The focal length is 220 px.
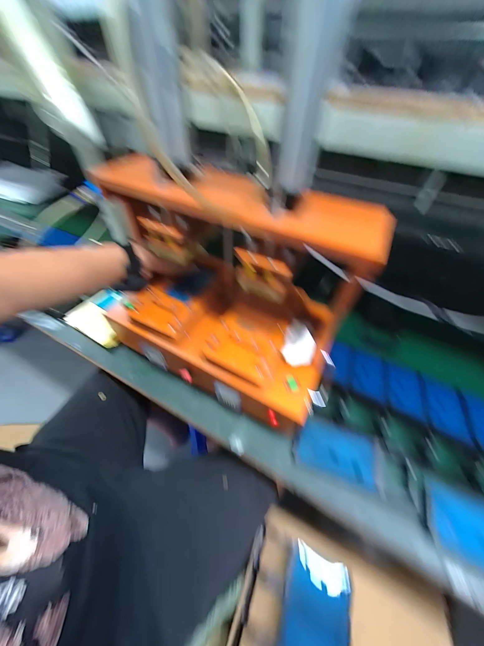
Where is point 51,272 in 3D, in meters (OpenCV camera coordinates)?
(-0.305, -0.081, 0.355)

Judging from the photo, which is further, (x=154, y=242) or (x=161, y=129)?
(x=161, y=129)

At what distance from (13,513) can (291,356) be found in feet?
1.364

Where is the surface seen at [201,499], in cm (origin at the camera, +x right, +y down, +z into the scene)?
(-7.4, 31.7, 39.8)

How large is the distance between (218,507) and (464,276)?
1.379m

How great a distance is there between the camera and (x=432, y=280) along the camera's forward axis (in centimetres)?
111.3

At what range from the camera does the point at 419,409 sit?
18.45 inches

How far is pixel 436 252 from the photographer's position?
3.435ft

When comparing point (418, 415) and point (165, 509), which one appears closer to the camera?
point (165, 509)

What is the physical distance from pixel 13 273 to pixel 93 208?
0.688m

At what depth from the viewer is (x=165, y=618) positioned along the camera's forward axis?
300 millimetres

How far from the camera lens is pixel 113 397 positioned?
546 mm

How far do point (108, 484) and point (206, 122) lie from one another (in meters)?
0.678

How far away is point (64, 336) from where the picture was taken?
579 millimetres

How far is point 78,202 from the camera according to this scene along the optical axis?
0.388 metres

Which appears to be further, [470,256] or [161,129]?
[470,256]

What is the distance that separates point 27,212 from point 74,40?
109.1 cm

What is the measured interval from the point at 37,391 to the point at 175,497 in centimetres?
137.8

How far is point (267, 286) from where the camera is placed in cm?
32.1

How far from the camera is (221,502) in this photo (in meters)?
0.396

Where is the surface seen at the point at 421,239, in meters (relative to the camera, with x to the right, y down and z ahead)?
(0.853, -0.395, 1.054)

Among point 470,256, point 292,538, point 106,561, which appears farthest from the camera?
point 470,256

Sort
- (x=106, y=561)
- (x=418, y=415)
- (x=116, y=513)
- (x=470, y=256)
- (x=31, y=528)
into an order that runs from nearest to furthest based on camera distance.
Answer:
(x=31, y=528)
(x=106, y=561)
(x=116, y=513)
(x=418, y=415)
(x=470, y=256)
